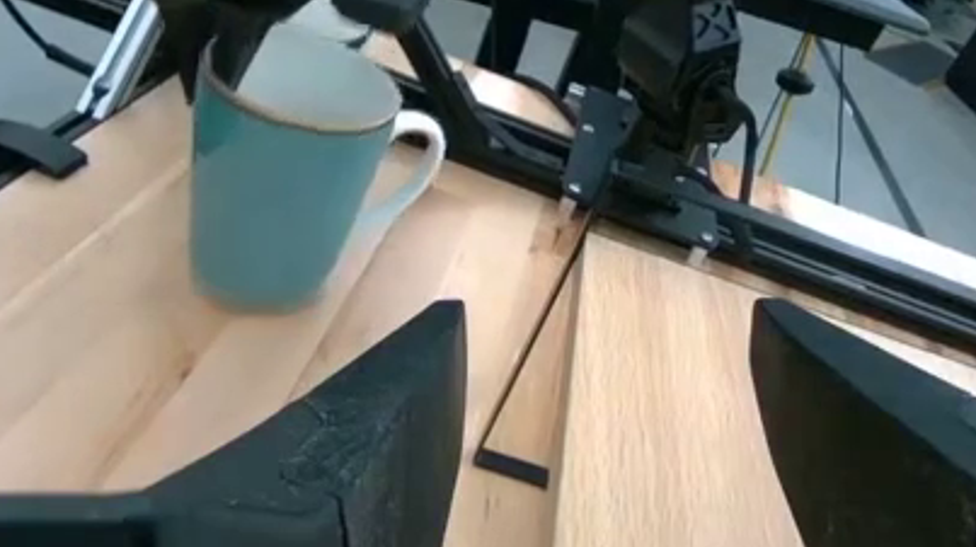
Prompt: Check the distance from my fingertips to the blue mug at (294, 78). (in centimetres)
Response: 33.1 centimetres.

Prompt: What is the remaining forward travel for the fingers to reach the handle at (417, 185)? (in centimetres)
Response: 40.8 centimetres.

Prompt: How far to the side of the end effector does the handle at (417, 185) lie? (in centimetres)
Response: Left by 9.6 centimetres.

